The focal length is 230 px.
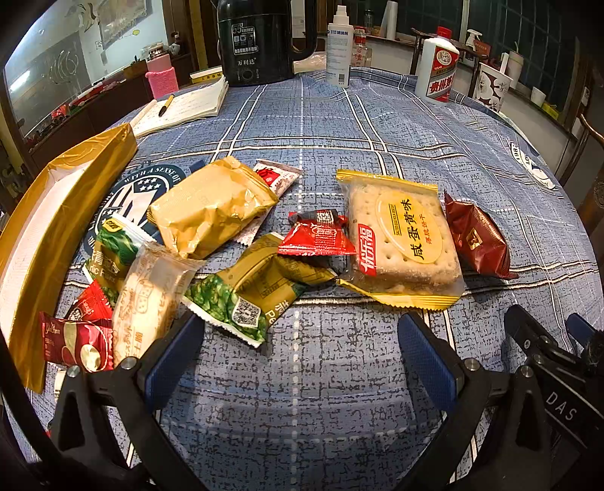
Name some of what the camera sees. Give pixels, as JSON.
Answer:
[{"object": "square clear-and-yellow cracker packet", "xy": [400, 234]}, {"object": "long gold-foil cardboard tray", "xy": [57, 212]}]

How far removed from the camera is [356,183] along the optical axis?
149mm

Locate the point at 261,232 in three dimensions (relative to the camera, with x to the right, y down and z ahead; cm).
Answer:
(-2.5, -1.1, 14.7)

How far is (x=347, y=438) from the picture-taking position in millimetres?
78

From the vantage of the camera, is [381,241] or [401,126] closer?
[381,241]

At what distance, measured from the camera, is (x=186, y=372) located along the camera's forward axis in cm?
9.5

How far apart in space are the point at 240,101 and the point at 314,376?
1.241 ft

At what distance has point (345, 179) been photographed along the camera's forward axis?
155mm

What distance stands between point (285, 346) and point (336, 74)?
16.99 inches

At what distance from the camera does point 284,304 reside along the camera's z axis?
0.369 ft

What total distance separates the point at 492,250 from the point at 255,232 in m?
0.146

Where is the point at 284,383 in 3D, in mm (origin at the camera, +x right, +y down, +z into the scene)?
(-7, 62, 95)

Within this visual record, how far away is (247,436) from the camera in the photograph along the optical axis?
0.079 metres

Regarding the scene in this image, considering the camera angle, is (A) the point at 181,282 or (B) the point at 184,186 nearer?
(A) the point at 181,282

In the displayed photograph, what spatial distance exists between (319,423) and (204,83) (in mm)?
663

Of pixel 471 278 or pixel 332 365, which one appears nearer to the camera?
pixel 332 365

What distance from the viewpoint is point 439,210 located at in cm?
13.6

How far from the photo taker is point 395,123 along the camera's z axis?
0.779ft
